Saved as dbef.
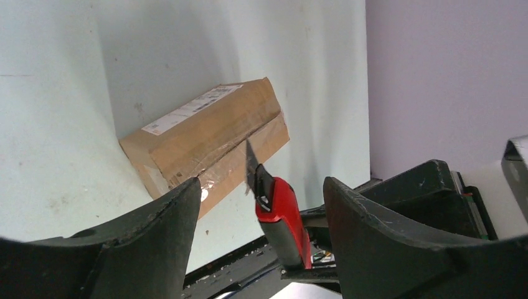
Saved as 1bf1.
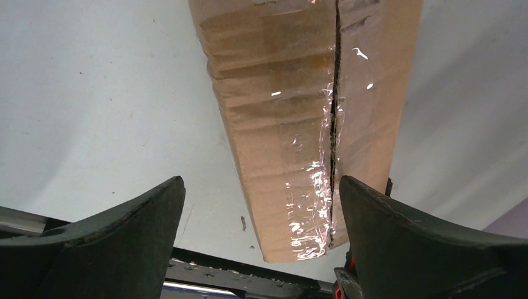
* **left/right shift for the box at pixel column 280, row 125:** 1.0 cm right
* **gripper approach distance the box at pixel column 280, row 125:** 1.5 cm
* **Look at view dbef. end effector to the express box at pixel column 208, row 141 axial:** 11.3 cm
